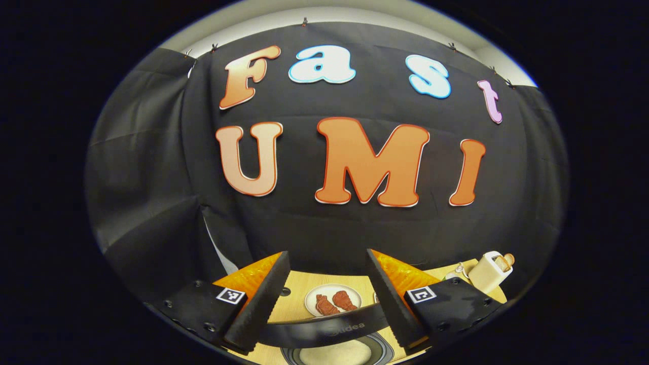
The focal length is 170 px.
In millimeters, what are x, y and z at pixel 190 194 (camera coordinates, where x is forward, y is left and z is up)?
(608, 675, -53)

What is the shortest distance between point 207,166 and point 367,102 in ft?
2.531

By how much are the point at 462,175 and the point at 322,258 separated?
28.08 inches

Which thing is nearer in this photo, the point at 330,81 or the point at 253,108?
the point at 330,81

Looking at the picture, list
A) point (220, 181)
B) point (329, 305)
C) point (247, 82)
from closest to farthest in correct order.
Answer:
point (329, 305)
point (247, 82)
point (220, 181)

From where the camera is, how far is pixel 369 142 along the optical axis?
476 mm

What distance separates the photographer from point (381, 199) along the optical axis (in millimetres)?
526

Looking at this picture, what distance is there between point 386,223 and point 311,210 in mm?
283

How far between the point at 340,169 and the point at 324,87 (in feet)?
1.054

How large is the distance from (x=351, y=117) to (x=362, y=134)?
0.069 m

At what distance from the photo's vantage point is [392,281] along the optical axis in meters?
0.084

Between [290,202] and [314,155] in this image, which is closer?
[314,155]

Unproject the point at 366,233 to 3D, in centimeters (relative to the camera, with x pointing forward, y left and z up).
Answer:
(57.6, -16.1, -20.9)

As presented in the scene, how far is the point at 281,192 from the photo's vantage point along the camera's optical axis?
0.589 metres

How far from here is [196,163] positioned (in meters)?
0.618

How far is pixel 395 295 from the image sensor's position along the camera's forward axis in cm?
6.7

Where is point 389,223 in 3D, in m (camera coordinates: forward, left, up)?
(0.551, -0.240, -0.159)

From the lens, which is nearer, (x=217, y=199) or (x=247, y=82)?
(x=247, y=82)

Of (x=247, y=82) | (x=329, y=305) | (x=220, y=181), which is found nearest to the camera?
(x=329, y=305)

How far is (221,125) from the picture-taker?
1.792ft

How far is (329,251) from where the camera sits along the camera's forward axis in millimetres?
628

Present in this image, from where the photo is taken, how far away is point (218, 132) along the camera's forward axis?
557 millimetres

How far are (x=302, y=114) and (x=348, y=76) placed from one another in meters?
0.223
